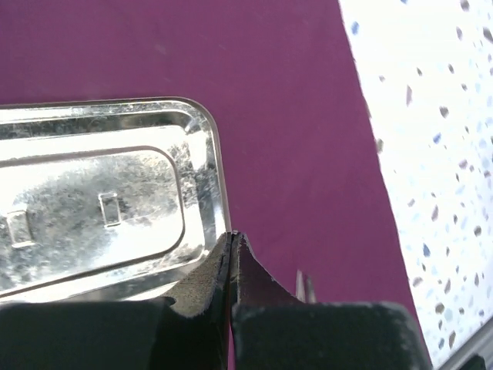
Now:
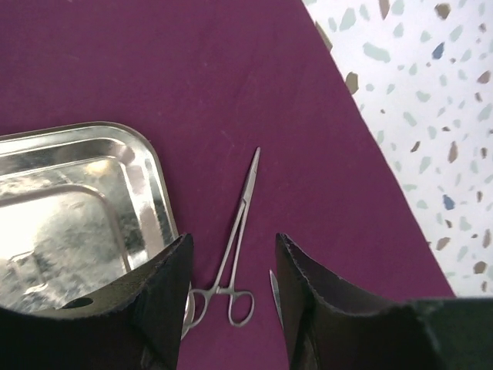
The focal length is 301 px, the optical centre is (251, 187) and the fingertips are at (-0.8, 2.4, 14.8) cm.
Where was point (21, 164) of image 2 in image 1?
[116, 124]
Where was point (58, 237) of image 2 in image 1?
[135, 186]
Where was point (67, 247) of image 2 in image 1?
[141, 194]
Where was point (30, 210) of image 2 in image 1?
[117, 161]
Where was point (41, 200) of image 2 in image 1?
[126, 154]
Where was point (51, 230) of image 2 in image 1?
[131, 179]
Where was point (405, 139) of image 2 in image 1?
[406, 195]
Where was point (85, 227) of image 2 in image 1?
[155, 179]
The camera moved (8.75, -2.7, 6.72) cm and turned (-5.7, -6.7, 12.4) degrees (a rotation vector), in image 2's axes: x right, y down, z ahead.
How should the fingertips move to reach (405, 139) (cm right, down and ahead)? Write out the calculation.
In image 1: (406, 195)
Lens distortion: small
With the camera's turn undone = (406, 195) rotated by (5.7, 6.7, -12.4) degrees = (449, 124)
Parallax in x = 449 − 405 = 44 px
Pixels from centre = 449 − 251 = 198 px
Depth = (focal length × move right − pixels from centre × move ahead) ÷ parallax = (301 × 8.75 − 198 × 6.72) ÷ 44 = (2633.75 − 1330.56) ÷ 44 = 1303.19 ÷ 44 = 29.6 cm
Right of the camera = (x − centre x) × depth ÷ focal length = (405 − 251) × 29.6 ÷ 301 = 15.1 cm
Down from the camera = (y − centre y) × depth ÷ focal length = (139 − 187) × 29.6 ÷ 301 = -4.7 cm
From the fingertips = (right, down, depth) − fingertips = (15.1, -4.7, 29.6) − (-0.8, 2.4, 14.8) = (15.9, -7.1, 14.8) cm
Is that point where the fingertips would close? no
